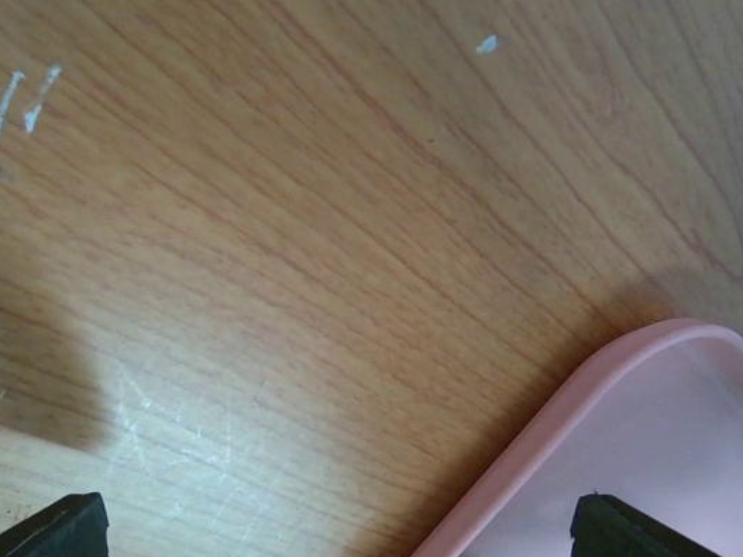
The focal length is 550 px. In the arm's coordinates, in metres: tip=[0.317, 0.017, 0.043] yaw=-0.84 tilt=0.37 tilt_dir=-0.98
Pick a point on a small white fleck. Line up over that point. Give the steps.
Small white fleck: pixel (489, 44)
Where the gripper would land: (288, 426)
Offset right in the picture: about 0.040 m
Offset up in the picture: about 0.074 m
Picture right, in the arm's axes = (cos(yaw), sin(yaw)) = (cos(-0.84), sin(-0.84)) = (0.667, -0.745)
Picture up, in the arm's axes = (-sin(yaw), cos(yaw)) = (0.745, 0.667)
Move = offset right * picture right + offset up * picture up = 0.040 * (0.667, -0.745) + 0.074 * (0.745, 0.667) = (0.082, 0.020) m
New position = tip + move = (0.317, 0.017) + (0.082, 0.020) = (0.399, 0.037) m
Length of the move = sqrt(0.082^2 + 0.020^2) = 0.084 m
Already lined up (within 0.02 m)? 0.084 >= 0.02, so no
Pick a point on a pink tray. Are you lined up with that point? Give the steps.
Pink tray: pixel (671, 422)
Where the gripper would land: (288, 426)
Offset right in the picture: about 0.120 m
Offset up in the picture: about -0.030 m
Picture right, in the arm's axes = (cos(yaw), sin(yaw)) = (cos(-0.84), sin(-0.84)) = (0.667, -0.745)
Picture up, in the arm's axes = (-sin(yaw), cos(yaw)) = (0.745, 0.667)
Move = offset right * picture right + offset up * picture up = 0.120 * (0.667, -0.745) + (-0.030) * (0.745, 0.667) = (0.058, -0.109) m
New position = tip + move = (0.317, 0.017) + (0.058, -0.109) = (0.375, -0.092) m
Length of the move = sqrt(0.058^2 + (-0.109)^2) = 0.123 m
Lined up (within 0.02 m)? 0.123 >= 0.02, so no
